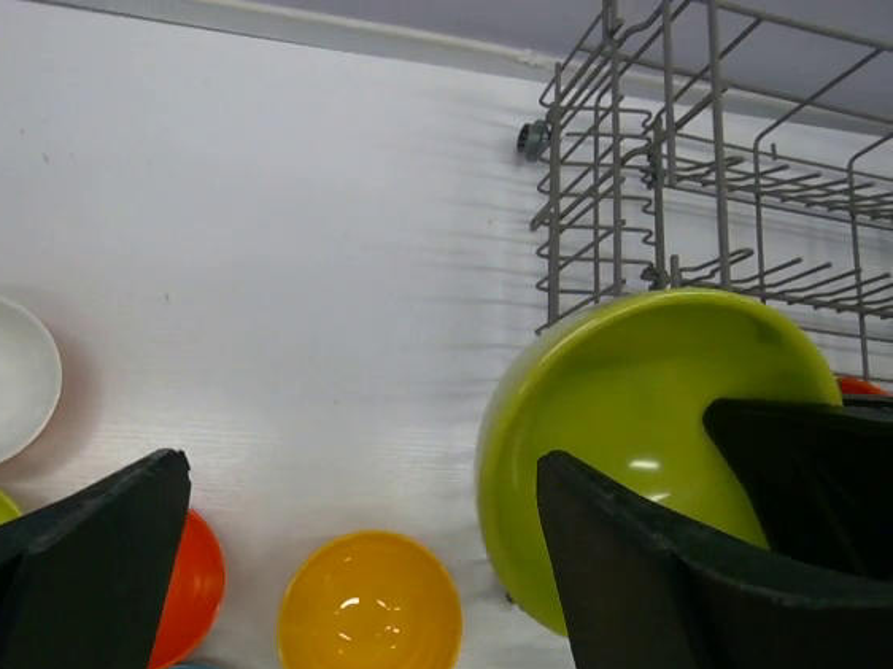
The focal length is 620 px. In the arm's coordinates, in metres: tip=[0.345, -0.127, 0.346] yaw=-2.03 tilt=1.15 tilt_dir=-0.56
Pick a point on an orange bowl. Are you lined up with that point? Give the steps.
Orange bowl: at (196, 591)
Going straight down, the gripper lands at: (283, 521)
Gap right in the image ≈ -0.057 m
Gap up in the image ≈ -0.047 m
Image right, in the arm's axes = (cos(yaw), sin(yaw)) = (cos(-2.03), sin(-2.03)) = (-0.443, -0.896)
Image up, in the arm's axes = (-sin(yaw), cos(yaw)) = (0.896, -0.443)
Move = gap right × image right + gap up × image up = -0.057 × (-0.443, -0.896) + (-0.047) × (0.896, -0.443) = (-0.017, 0.072) m
Goal = tip + move = (0.345, -0.127) + (-0.017, 0.072) = (0.328, -0.055) m
Distance to move = √((-0.017)² + 0.072²) = 0.074 m
Lined up (within 0.02 m)? 0.074 ≥ 0.02, so no
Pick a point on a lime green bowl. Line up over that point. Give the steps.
Lime green bowl: at (615, 388)
Going straight down, the gripper lands at: (283, 521)
Gap right in the image ≈ 0.084 m
Gap up in the image ≈ 0.028 m
Image right, in the arm's axes = (cos(yaw), sin(yaw)) = (cos(-2.03), sin(-2.03)) = (-0.443, -0.896)
Image up, in the arm's axes = (-sin(yaw), cos(yaw)) = (0.896, -0.443)
Move = gap right × image right + gap up × image up = 0.084 × (-0.443, -0.896) + 0.028 × (0.896, -0.443) = (-0.012, -0.088) m
Goal = tip + move = (0.345, -0.127) + (-0.012, -0.088) = (0.333, -0.215) m
Distance to move = √((-0.012)² + (-0.088)²) = 0.089 m
Already lined up (within 0.02 m)? 0.089 ≥ 0.02, so no
